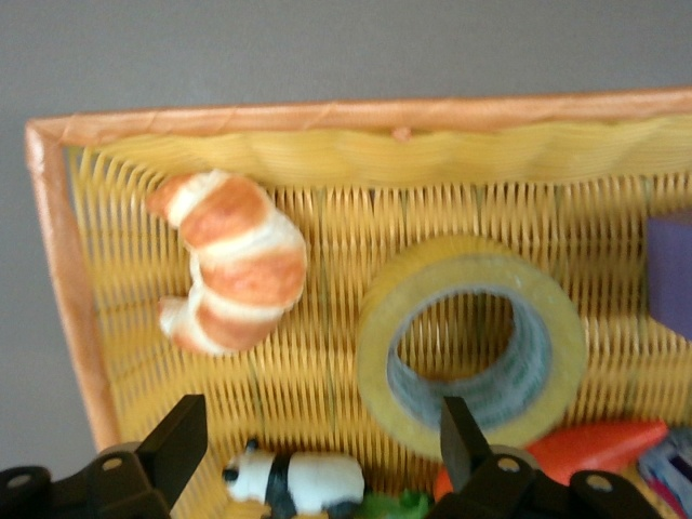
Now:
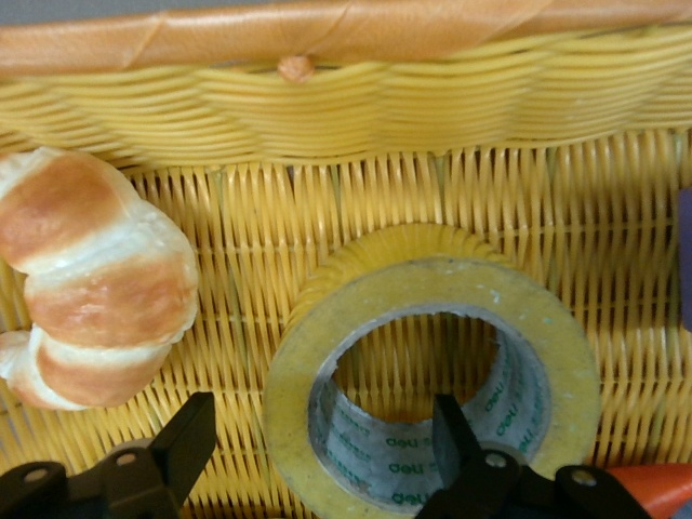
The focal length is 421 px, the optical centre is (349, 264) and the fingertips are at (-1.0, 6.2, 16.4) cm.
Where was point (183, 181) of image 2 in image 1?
[294, 195]
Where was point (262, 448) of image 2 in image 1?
[331, 398]
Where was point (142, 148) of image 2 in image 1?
[274, 171]
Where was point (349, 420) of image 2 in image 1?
[404, 374]
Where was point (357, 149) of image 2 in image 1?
[420, 179]
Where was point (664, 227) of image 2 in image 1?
[637, 245]
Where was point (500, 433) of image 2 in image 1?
[514, 384]
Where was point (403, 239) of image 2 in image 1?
[451, 244]
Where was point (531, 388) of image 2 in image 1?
[538, 348]
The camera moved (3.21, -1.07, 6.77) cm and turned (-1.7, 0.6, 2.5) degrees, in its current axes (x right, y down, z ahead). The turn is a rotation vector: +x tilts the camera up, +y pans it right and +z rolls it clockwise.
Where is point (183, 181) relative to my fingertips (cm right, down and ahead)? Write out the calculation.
Match in image 1: (294, 195)
Lens distortion: small
Without the rotation = (294, 195) rotated by (1.7, -0.6, -2.5) degrees = (286, 185)
Shift in x = 286 - 183 = 103 px
Pixels from centre = 286 - 349 = -63 px
Depth = (focal length * move right - pixels from centre * move ahead) / shift = (421 * 3.21 - (-63) * 6.77) / 103 = (1351.41 - (-426.51)) / 103 = 1777.92 / 103 = 17.3 cm
Right of the camera = (x - centre x) * depth / focal length = (183 - 349) * 17.3 / 421 = -6.8 cm
Down from the camera = (y - centre y) * depth / focal length = (181 - 264) * 17.3 / 421 = -3.4 cm
Offset = (right, down, depth) - fingertips = (-6.8, -3.4, 17.3) - (-1.0, 6.2, 16.4) = (-5.8, -9.6, 0.9) cm
If I closed now, would that point be between the fingertips? no
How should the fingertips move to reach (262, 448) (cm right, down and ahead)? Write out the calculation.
Match in image 1: (331, 398)
Lens distortion: small
Without the rotation = (331, 398) rotated by (1.7, -0.6, -2.5) degrees = (332, 385)
Shift in x = 332 - 262 = 70 px
Pixels from centre = 332 - 349 = -17 px
Depth = (focal length * move right - pixels from centre * move ahead) / shift = (421 * 3.21 - (-17) * 6.77) / 70 = (1351.41 - (-115.09)) / 70 = 1466.5 / 70 = 20.9 cm
Right of the camera = (x - centre x) * depth / focal length = (262 - 349) * 20.9 / 421 = -4.3 cm
Down from the camera = (y - centre y) * depth / focal length = (448 - 264) * 20.9 / 421 = 9.1 cm
Offset = (right, down, depth) - fingertips = (-4.3, 9.1, 20.9) - (-1.0, 6.2, 16.4) = (-3.3, 2.9, 4.5) cm
If I closed now, would that point be between the fingertips? no
